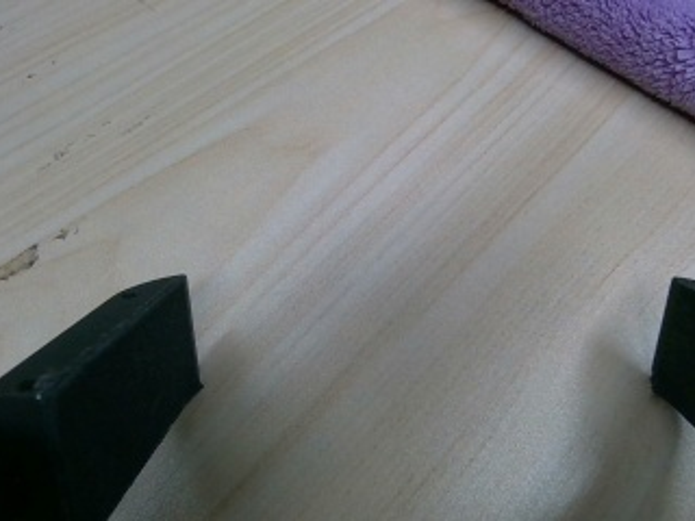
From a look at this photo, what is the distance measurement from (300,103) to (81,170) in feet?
0.195

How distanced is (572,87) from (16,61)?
16.3 cm

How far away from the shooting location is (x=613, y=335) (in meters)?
0.098

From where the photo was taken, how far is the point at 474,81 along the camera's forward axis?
0.133 m

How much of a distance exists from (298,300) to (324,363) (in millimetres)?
16

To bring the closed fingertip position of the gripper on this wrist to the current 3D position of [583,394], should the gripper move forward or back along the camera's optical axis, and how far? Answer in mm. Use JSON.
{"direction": "back", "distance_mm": 19}

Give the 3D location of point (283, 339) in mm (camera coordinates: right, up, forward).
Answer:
(-13, -17, 102)

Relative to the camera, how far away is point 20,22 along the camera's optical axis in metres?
0.153

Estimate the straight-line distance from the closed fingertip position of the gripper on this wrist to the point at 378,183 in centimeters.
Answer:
2.9

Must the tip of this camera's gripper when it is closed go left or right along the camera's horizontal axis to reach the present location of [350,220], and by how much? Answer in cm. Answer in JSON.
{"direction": "left", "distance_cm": 1.8}

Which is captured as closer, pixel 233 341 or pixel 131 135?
pixel 233 341

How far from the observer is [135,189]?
121mm

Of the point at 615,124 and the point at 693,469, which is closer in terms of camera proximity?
the point at 693,469

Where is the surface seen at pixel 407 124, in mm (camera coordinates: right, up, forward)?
(16, 37, 127)

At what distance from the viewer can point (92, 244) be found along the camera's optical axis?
4.52 inches

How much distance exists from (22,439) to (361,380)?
0.189 ft

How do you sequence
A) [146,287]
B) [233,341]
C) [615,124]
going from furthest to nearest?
1. [615,124]
2. [233,341]
3. [146,287]

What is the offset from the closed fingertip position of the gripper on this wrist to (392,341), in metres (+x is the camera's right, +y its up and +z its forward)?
(-0.009, -0.011, -0.011)

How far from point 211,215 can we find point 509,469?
0.087 metres

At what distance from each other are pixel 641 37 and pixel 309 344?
0.390ft

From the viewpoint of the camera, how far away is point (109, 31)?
0.149 meters

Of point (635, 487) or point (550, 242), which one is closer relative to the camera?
point (635, 487)

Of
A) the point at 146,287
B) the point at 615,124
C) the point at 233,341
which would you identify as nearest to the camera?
the point at 146,287

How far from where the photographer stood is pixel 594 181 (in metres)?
0.116

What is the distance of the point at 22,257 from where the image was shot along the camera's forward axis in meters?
0.114

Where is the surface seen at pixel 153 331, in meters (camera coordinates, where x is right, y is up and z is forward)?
(-0.029, -0.011, 0.073)

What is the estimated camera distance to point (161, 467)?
92 mm
